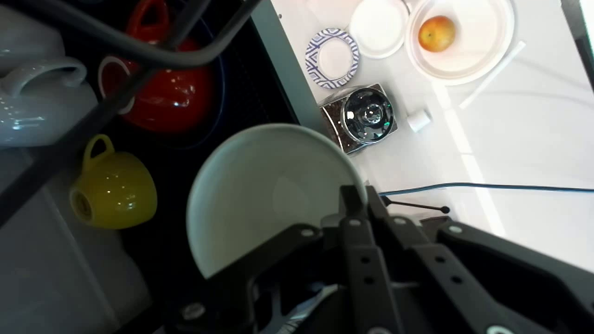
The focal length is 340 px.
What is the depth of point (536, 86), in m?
0.735
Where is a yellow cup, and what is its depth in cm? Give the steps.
Position in the image: (116, 190)
Edges: (103, 227), (130, 153)
Size in the image = √((130 − 103)² + (227 − 153)²) = 79 px
Actual size ≈ 8.9 cm
Distance from the camera = focal length × actual size / size in the image = 340 × 8.9 / 79 = 38.3 cm
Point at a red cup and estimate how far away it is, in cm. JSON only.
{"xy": [171, 93], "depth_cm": 28.1}
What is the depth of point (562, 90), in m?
0.714
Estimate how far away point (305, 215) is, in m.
0.199
